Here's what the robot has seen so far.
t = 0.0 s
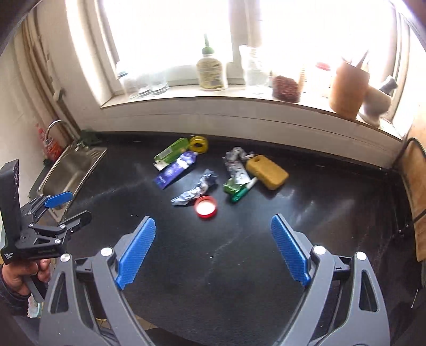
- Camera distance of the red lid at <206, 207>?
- 0.380 m
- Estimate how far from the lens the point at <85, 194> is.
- 0.459 m
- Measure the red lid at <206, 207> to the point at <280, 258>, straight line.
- 0.205 m
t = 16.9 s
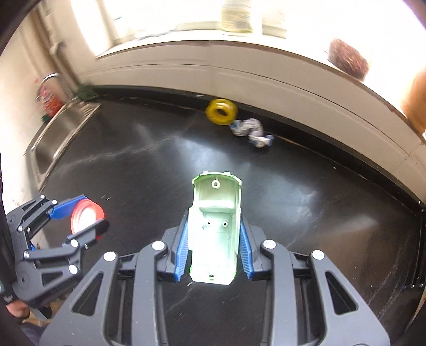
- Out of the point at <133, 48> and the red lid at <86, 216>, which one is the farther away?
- the point at <133, 48>
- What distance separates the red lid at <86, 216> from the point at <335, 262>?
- 0.373 m
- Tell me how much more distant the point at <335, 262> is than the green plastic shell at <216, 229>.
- 0.076 m
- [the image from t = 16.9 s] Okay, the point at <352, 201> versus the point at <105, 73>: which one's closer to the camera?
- the point at <352, 201>
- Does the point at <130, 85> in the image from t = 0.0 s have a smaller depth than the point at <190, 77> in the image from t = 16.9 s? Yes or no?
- no
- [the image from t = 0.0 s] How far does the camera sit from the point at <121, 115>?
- 0.525 m
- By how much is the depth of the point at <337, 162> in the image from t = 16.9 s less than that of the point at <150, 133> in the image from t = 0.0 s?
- 0.282 m
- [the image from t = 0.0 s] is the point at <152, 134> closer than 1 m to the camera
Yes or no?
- yes
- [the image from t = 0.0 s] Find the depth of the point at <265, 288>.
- 0.254 m
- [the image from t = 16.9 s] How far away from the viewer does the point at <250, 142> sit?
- 0.309 m
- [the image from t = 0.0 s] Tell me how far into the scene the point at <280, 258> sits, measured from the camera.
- 0.290 m
